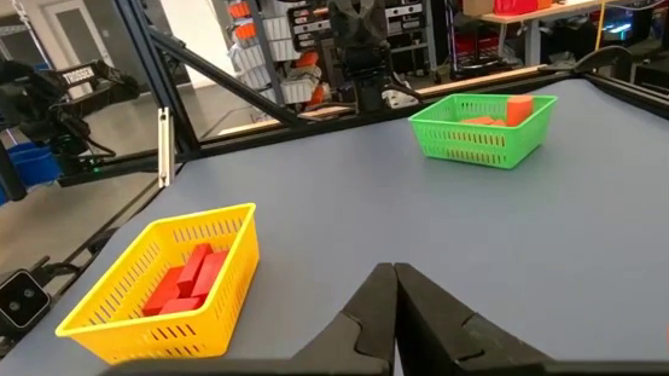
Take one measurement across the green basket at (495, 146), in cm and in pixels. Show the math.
Physical span ≈ 16.0 cm
Opposite edges: (413, 130), (546, 132)
Apparent span = sqrt((546 - 413)^2 + (132 - 130)^2) = 133 px
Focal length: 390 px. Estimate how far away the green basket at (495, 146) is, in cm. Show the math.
Depth = focal length * physical span / apparent span = 390 * 16.0 / 133 = 46.9 cm
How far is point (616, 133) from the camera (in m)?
0.47
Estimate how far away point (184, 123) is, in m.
0.71
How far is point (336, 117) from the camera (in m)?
0.71
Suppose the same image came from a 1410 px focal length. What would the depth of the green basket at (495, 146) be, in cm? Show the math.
Depth = focal length * physical span / apparent span = 1410 * 16.0 / 133 = 169.6 cm
